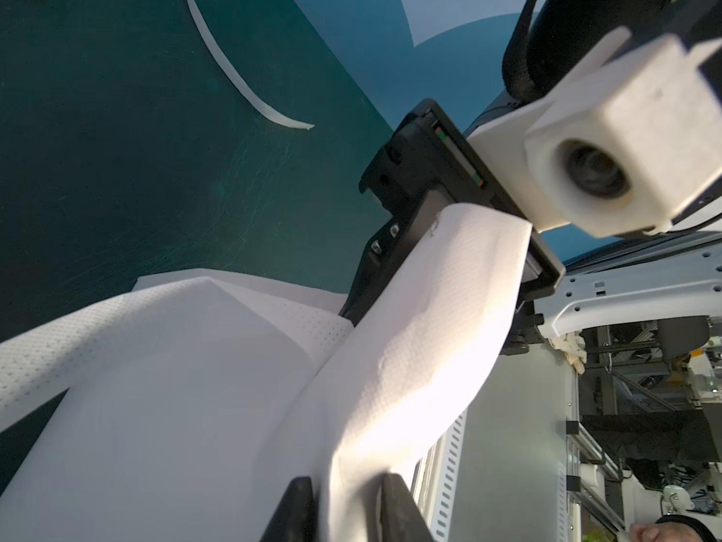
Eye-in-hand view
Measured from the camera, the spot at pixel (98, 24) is 0.289 m away.
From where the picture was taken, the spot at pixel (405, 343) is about 0.094 m away.
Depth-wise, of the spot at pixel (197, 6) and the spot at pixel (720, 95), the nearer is the spot at pixel (720, 95).
